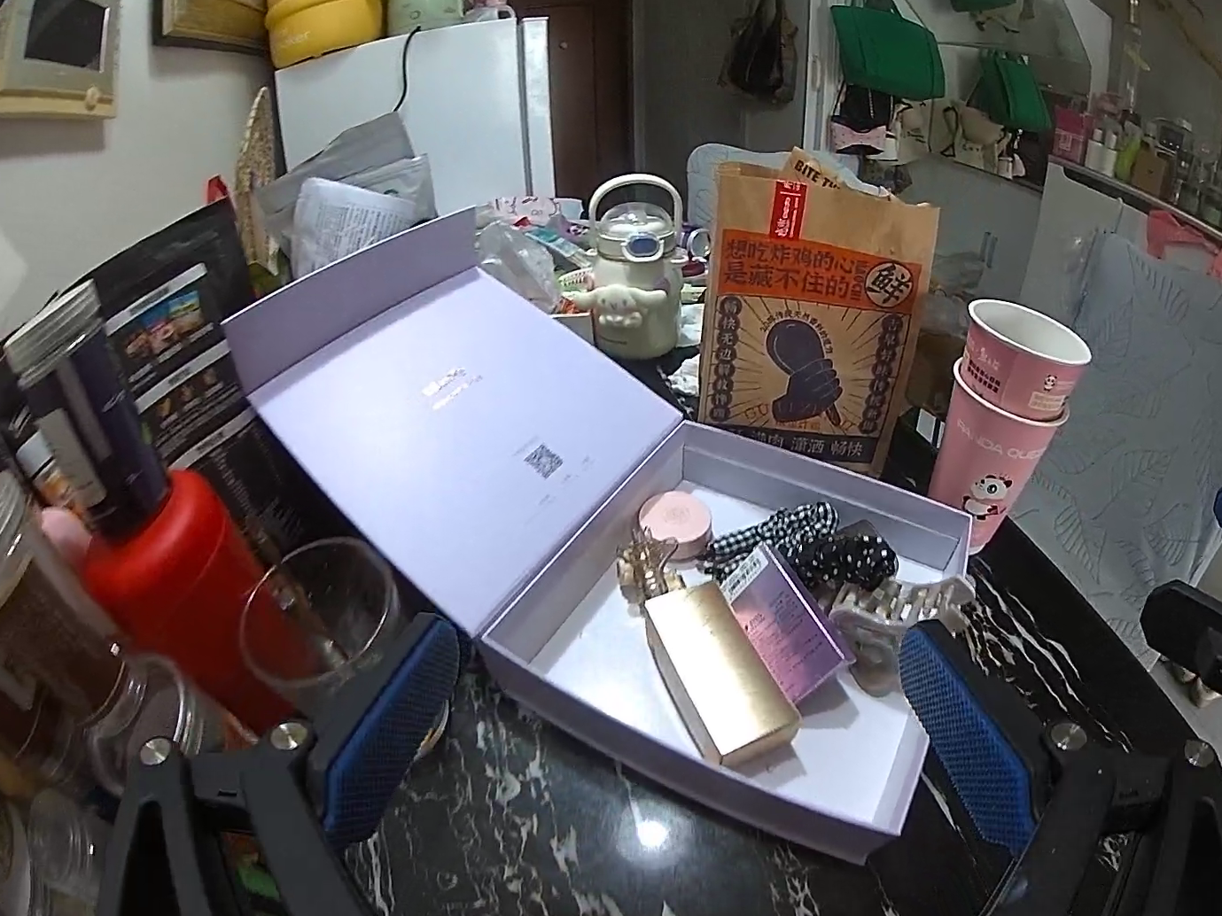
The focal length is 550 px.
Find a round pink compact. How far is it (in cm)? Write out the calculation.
Location: (677, 515)
Edge pixels: (653, 497), (705, 548)
Span in the image = sqrt((705 - 653)^2 + (548 - 497)^2) = 73 px
Real span ≈ 5.3 cm
Distance = focal length * real span / span in the image = 550 * 5.3 / 73 = 39.9 cm
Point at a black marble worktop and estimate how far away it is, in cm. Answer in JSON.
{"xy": [543, 881], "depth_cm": 20.6}
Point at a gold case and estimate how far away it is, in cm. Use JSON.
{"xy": [730, 679], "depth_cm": 25.9}
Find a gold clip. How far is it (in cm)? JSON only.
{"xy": [644, 568], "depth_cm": 33.0}
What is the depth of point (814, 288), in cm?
34.3
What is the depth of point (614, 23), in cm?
285.5
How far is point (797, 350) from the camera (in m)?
0.374
